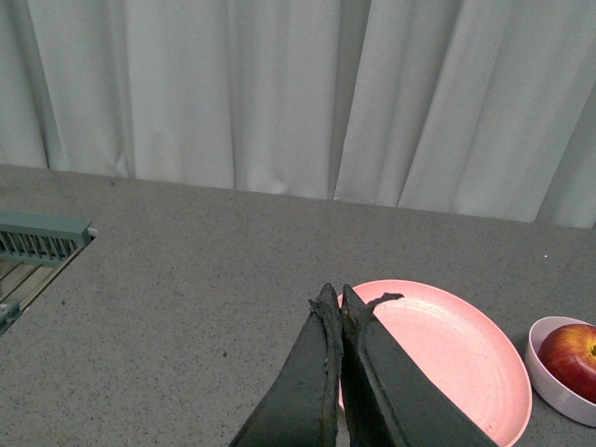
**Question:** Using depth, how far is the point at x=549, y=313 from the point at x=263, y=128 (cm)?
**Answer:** 53.5cm

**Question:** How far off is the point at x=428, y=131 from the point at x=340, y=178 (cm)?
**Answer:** 17.4cm

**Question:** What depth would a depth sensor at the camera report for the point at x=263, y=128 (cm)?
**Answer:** 67.3cm

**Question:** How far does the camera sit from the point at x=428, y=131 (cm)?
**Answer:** 61.9cm

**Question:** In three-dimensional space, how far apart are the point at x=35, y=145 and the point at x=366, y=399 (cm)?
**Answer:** 90.1cm

